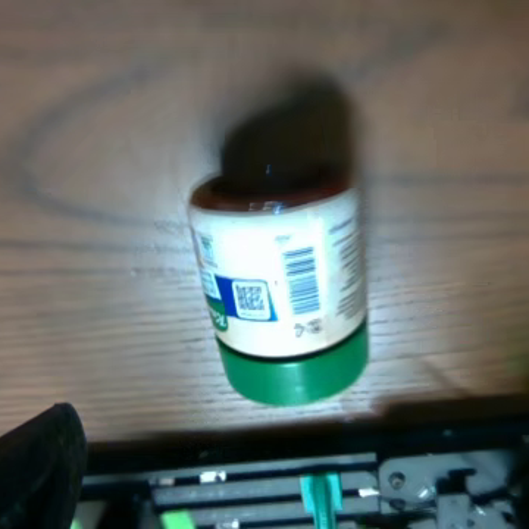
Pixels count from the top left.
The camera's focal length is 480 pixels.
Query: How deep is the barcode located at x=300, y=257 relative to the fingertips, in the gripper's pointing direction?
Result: Estimated 8 cm.
